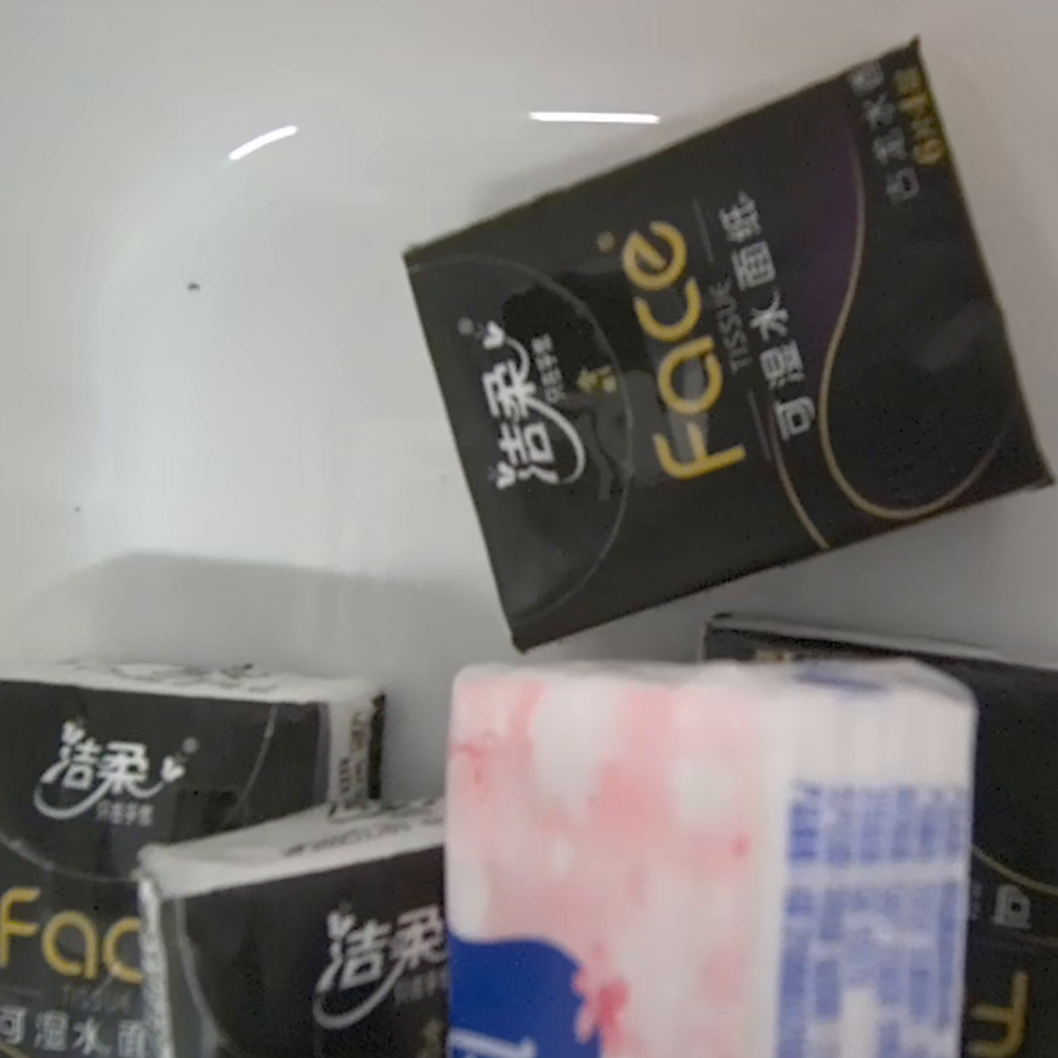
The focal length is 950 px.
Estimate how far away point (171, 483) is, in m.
0.136
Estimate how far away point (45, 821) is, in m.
0.115
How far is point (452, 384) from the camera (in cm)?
10.9
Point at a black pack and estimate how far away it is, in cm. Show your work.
Position in the image: (720, 336)
Edges: (454, 429), (983, 262)
Apparent size = √((983 - 454)² + (429 - 262)²) = 555 px
True size ≈ 6.1 cm
Distance from the camera = focal length · true size / apparent size = 950 · 6.1 / 555 = 10.4 cm
